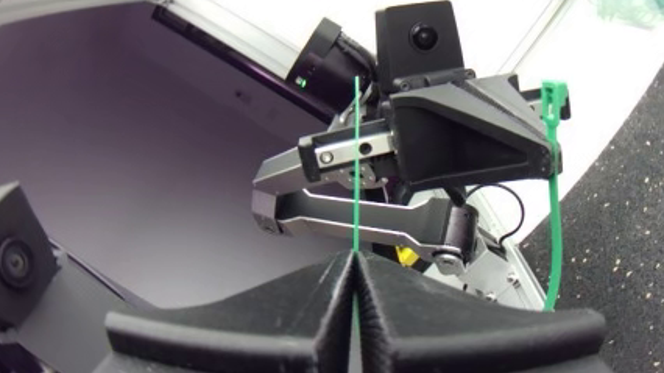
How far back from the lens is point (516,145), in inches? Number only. 4.2
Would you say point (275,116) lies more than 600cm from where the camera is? No
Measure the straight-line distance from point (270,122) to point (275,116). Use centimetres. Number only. 6.6
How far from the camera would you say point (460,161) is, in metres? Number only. 0.152
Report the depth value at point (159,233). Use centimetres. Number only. 136.9
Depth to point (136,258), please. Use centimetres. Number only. 121.8
